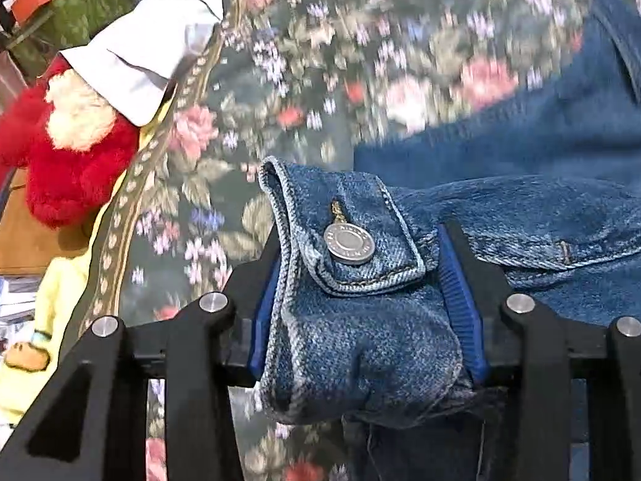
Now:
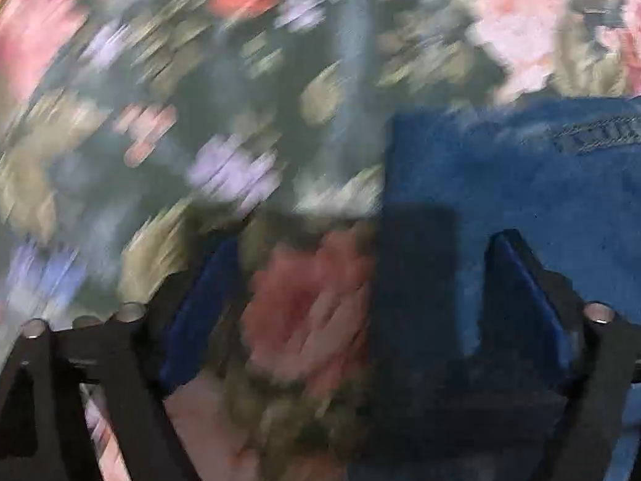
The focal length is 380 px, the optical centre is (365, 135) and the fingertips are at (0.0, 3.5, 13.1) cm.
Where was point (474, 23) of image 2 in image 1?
[388, 109]
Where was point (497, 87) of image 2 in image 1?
[402, 132]
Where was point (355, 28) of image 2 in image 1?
[338, 123]
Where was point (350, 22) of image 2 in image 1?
[335, 120]
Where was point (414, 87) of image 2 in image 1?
[366, 141]
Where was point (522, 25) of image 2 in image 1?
[410, 103]
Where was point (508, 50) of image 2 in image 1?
[405, 116]
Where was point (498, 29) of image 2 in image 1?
[399, 109]
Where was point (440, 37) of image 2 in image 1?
[374, 119]
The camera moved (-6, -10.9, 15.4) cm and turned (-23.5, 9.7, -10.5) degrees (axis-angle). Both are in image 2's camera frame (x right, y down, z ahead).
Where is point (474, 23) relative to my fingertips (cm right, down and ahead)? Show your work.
Same point in image 1: (388, 109)
Lens distortion: small
With the camera's turn undone = (388, 109) rotated by (23.5, -9.7, 10.5) degrees = (342, -63)
Shift in x = 342 - 474 = -132 px
Pixels from centre = 342 - 365 = -23 px
Depth = (focal length * move right - pixels from centre * move ahead) / shift = (380 * (-6) - (-23) * 15.4) / (-132) = (-2280 - (-354.2)) / (-132) = -1925.8 / (-132) = 14.6 cm
Right of the camera: about 4.5 cm
Down from the camera: about -4.6 cm
Offset = (right, down, depth) - fingertips = (4.5, -4.6, 14.6) - (0.0, 3.5, 13.1) = (4.5, -8.1, 1.5) cm
Is that point where the fingertips would close? no
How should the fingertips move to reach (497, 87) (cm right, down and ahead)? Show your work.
Same point in image 1: (402, 132)
Lens distortion: small
With the camera's turn undone = (402, 132) rotated by (23.5, -9.7, 10.5) degrees = (353, -32)
Shift in x = 353 - 497 = -144 px
Pixels from centre = 353 - 365 = -12 px
Depth = (focal length * move right - pixels from centre * move ahead) / shift = (380 * (-6) - (-12) * 15.4) / (-144) = (-2280 - (-184.8)) / (-144) = -2095.2 / (-144) = 14.5 cm
Right of the camera: about 5.3 cm
Down from the camera: about -1.9 cm
Offset = (right, down, depth) - fingertips = (5.3, -1.9, 14.5) - (0.0, 3.5, 13.1) = (5.3, -5.4, 1.4) cm
Is that point where the fingertips would close? no
